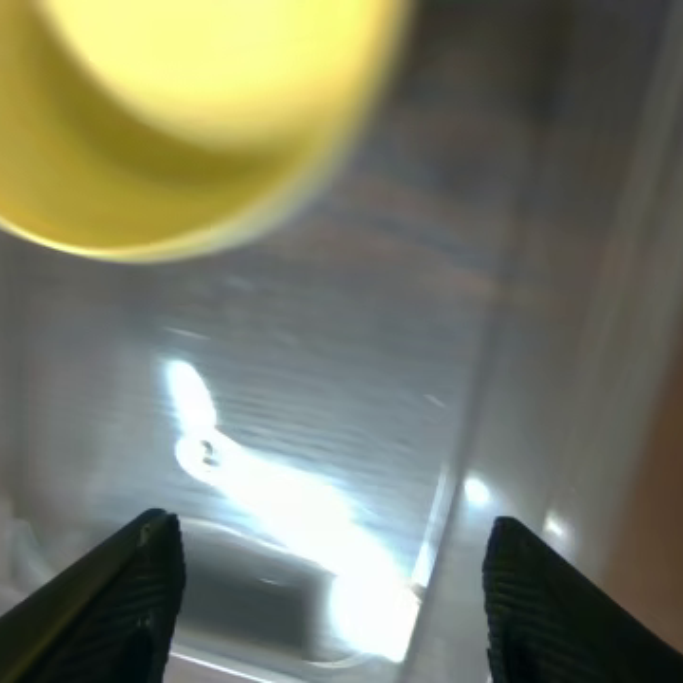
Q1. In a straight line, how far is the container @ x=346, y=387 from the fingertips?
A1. About 0.096 meters

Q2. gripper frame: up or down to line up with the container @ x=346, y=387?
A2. Down

